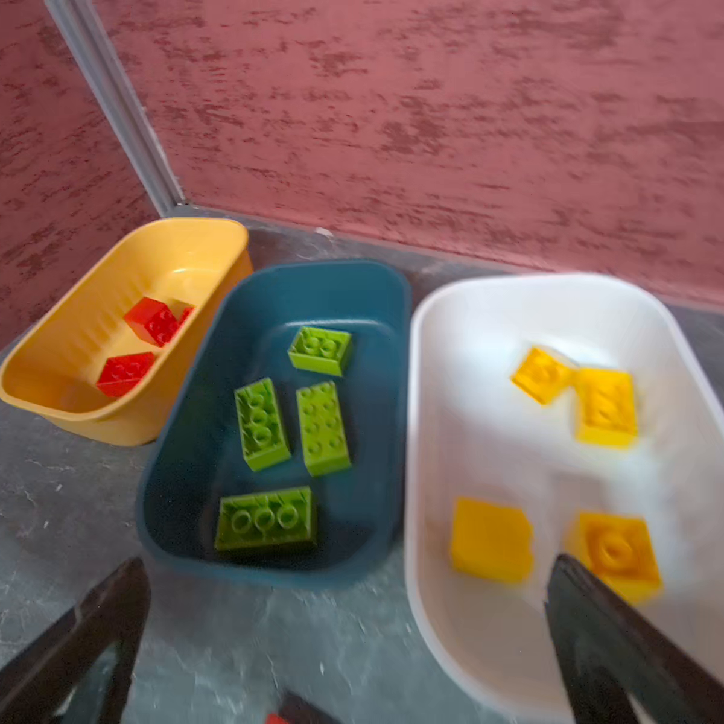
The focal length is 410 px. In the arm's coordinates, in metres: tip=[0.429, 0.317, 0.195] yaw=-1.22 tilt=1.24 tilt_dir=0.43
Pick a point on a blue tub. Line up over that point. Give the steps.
Blue tub: at (183, 451)
Where the gripper would land: (407, 690)
Offset right in the picture ~ -0.139 m
Offset up in the picture ~ 0.124 m
Picture right, in the arm's axes = (cos(yaw), sin(yaw)) = (cos(-1.22), sin(-1.22)) = (0.344, -0.939)
Picture up, in the arm's axes = (-sin(yaw), cos(yaw)) = (0.939, 0.344)
Move = offset right * picture right + offset up * picture up = -0.139 * (0.344, -0.939) + 0.124 * (0.939, 0.344) = (0.069, 0.173) m
Goal = tip + move = (0.429, 0.317) + (0.069, 0.173) = (0.498, 0.490) m
Distance to move = sqrt(0.069**2 + 0.173**2) = 0.186 m
Lined up already (within 0.02 m)? 0.186 >= 0.02, so no
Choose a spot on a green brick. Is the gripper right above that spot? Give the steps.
Green brick: at (265, 519)
Where the gripper would land: (407, 690)
Offset right in the picture ~ -0.084 m
Offset up in the picture ~ 0.086 m
Picture right, in the arm's axes = (cos(yaw), sin(yaw)) = (cos(-1.22), sin(-1.22)) = (0.344, -0.939)
Picture up, in the arm's axes = (-sin(yaw), cos(yaw)) = (0.939, 0.344)
Move = offset right * picture right + offset up * picture up = -0.084 * (0.344, -0.939) + 0.086 * (0.939, 0.344) = (0.052, 0.108) m
Goal = tip + move = (0.429, 0.317) + (0.052, 0.108) = (0.481, 0.425) m
Distance to move = sqrt(0.052**2 + 0.108**2) = 0.120 m
Lined up (within 0.02 m)? 0.120 >= 0.02, so no
